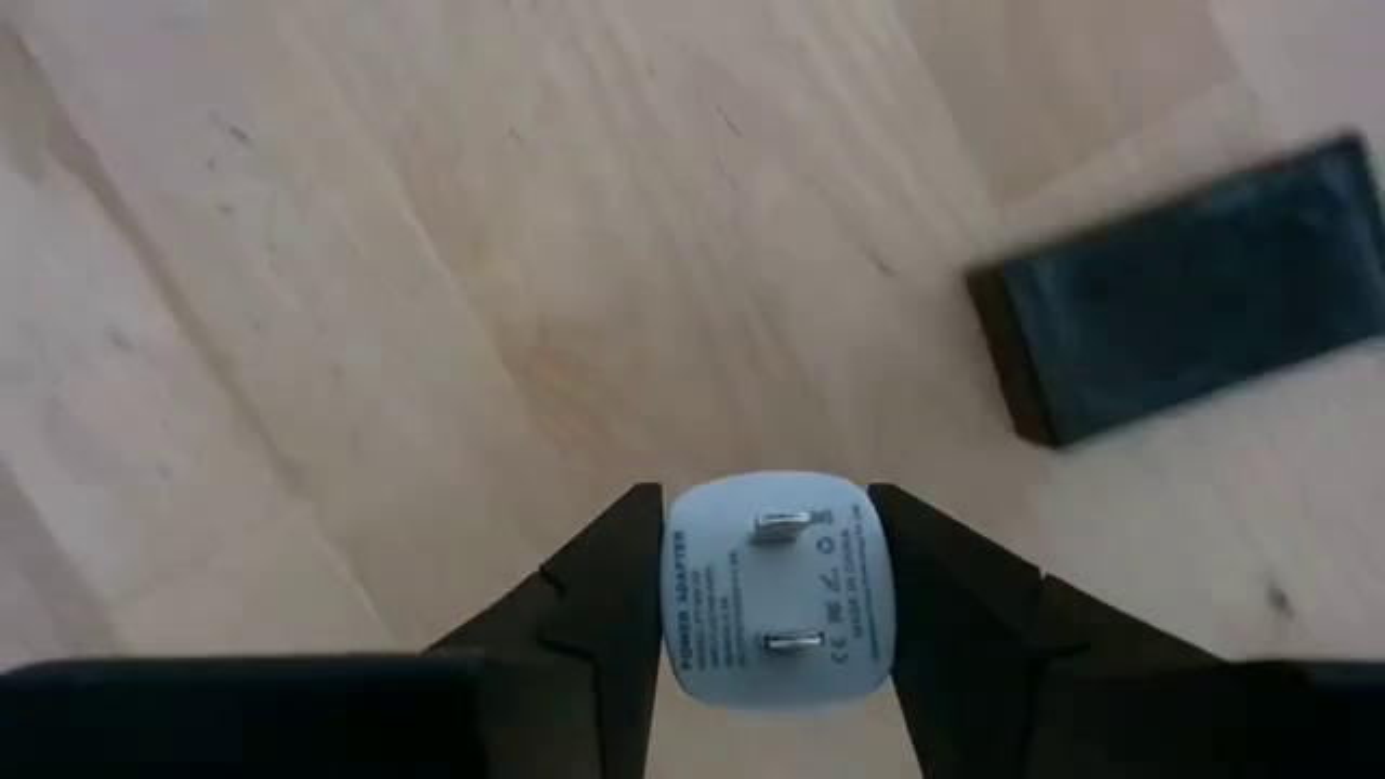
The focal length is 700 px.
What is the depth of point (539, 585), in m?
0.072
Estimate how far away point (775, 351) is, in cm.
13.3
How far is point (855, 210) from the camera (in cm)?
13.1
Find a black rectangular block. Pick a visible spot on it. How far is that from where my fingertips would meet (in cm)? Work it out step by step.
Where the fingertips would meet: at (763, 511), depth ≈ 10.9 cm
Black rectangular block: at (1223, 284), depth ≈ 11.6 cm
Ahead = object depth - fingertip depth = 11.6 - 10.9 = 0.7 cm
Right of the fingertips ≈ 7.8 cm
Down from the fingertips ≈ -3.6 cm
Distance = √(ahead² + right² + down²) = √(0.7² + 7.8² + (-3.6)²) = 8.6 cm
